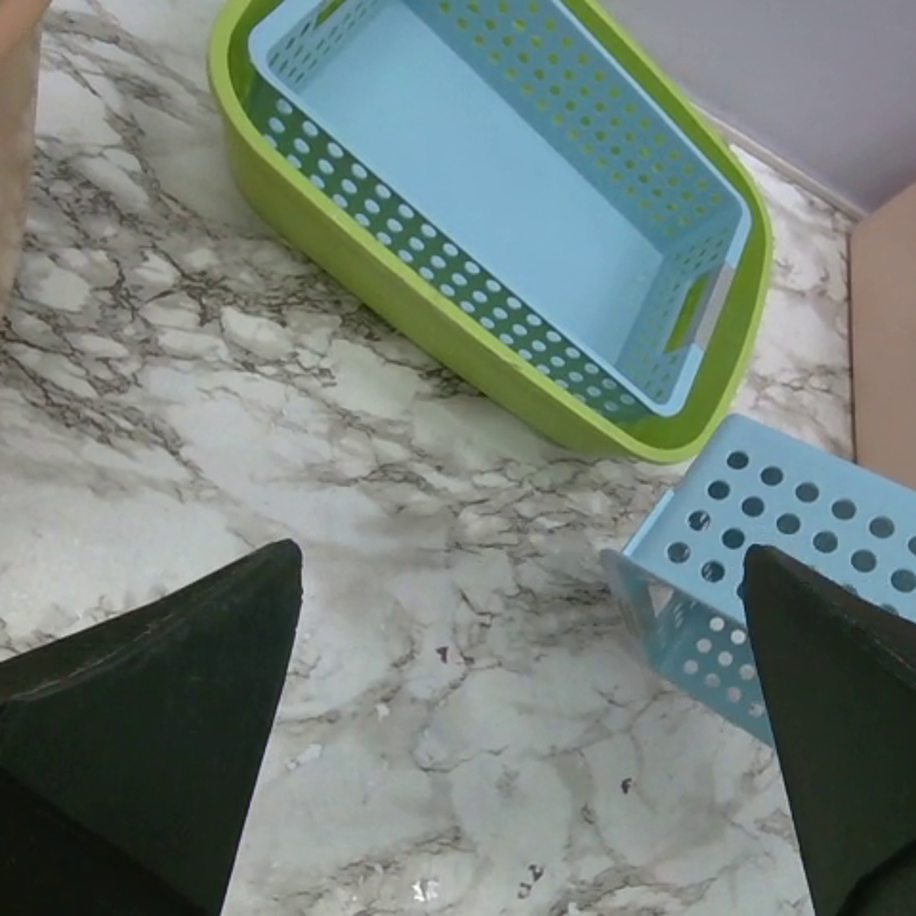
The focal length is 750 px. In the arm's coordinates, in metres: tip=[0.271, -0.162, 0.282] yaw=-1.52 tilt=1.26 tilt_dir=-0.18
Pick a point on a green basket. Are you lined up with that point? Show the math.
Green basket: pixel (300, 210)
Where the gripper would land if lowered vertically: (224, 648)
Gap right in the image ~ -0.003 m
Gap up in the image ~ 0.209 m
Image right, in the arm's axes = (cos(yaw), sin(yaw)) = (cos(-1.52), sin(-1.52)) = (0.051, -0.999)
Image up, in the arm's axes = (-sin(yaw), cos(yaw)) = (0.999, 0.051)
Move = gap right * image right + gap up * image up = -0.003 * (0.051, -0.999) + 0.209 * (0.999, 0.051) = (0.209, 0.014) m
New position = tip + move = (0.271, -0.162) + (0.209, 0.014) = (0.480, -0.148) m
Distance to move = sqrt(0.209**2 + 0.014**2) = 0.209 m
Lined up (within 0.02 m)? 0.209 >= 0.02, so no
